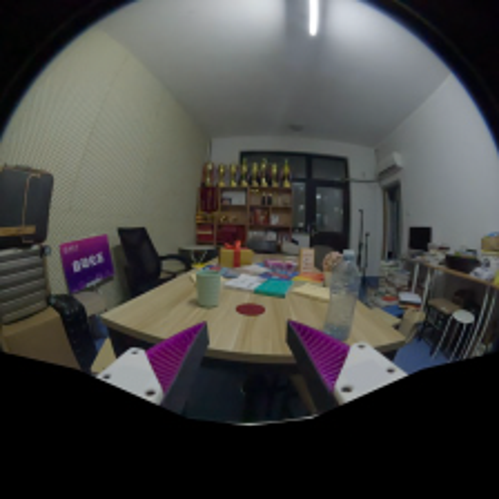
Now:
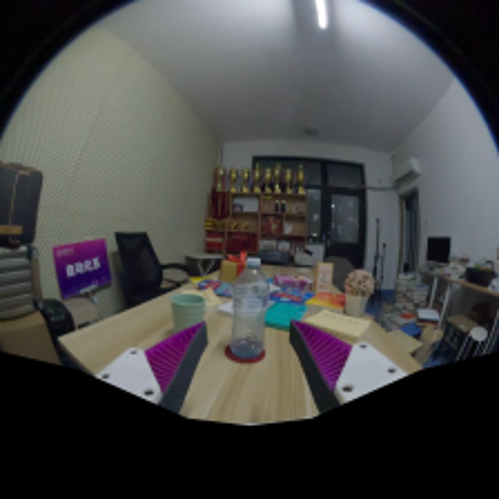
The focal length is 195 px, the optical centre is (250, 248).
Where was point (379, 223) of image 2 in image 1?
[363, 214]
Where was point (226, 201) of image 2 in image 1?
[215, 195]
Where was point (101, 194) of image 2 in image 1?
[102, 193]
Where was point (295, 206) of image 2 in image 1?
[281, 198]
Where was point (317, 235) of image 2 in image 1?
[303, 225]
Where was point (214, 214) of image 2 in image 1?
[204, 208]
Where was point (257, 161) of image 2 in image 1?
[244, 156]
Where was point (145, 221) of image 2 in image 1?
[142, 216]
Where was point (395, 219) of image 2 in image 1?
[378, 210]
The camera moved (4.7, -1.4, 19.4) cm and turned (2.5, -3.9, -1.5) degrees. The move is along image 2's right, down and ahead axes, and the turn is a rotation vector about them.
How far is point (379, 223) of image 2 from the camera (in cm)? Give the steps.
Match in image 1: (363, 214)
Lens distortion: too large to triangulate
Depth: about 330.7 cm
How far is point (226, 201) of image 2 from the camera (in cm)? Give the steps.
Match in image 1: (215, 195)
Lens distortion: small
With the camera's turn undone = (215, 195) rotated by (-2.5, 3.9, 1.5) degrees = (230, 204)
Parallax in x = 230 - 226 = 4 px, too small to triangulate
Depth: about 361.4 cm
